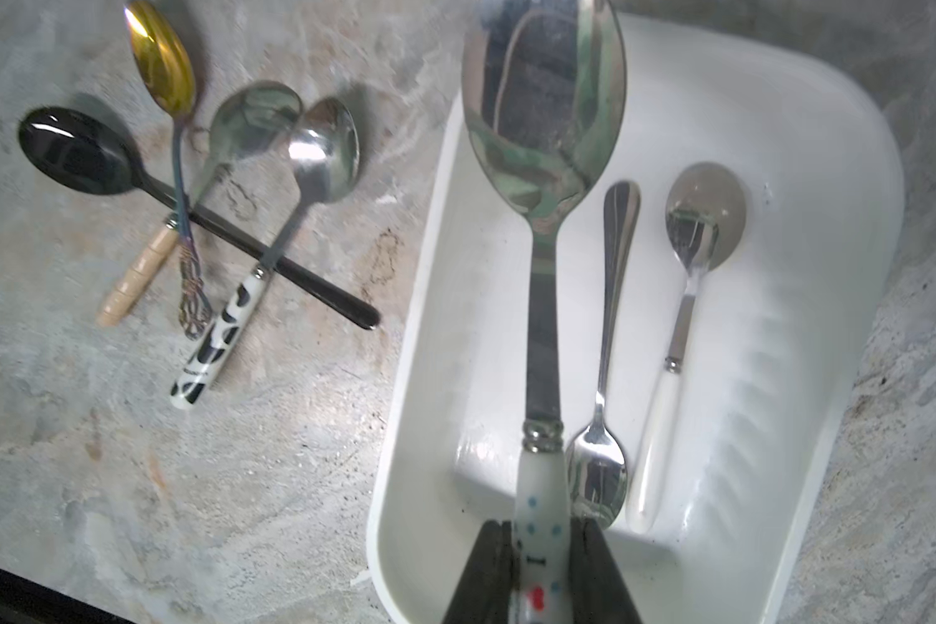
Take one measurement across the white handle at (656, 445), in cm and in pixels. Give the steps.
True size ~ 8.2 cm
Opposite edges: (636, 532), (673, 372)
Size in pixels = sqrt((673 - 636)**2 + (532 - 372)**2) = 164 px
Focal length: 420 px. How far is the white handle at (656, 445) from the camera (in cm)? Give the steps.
Depth = focal length * true size / size in pixels = 420 * 8.2 / 164 = 21.0 cm
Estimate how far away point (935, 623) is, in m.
0.219
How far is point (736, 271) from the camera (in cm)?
21.1
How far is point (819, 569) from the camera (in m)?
0.222
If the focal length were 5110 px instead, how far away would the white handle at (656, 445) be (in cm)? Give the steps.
Depth = focal length * true size / size in pixels = 5110 * 8.2 / 164 = 255.5 cm
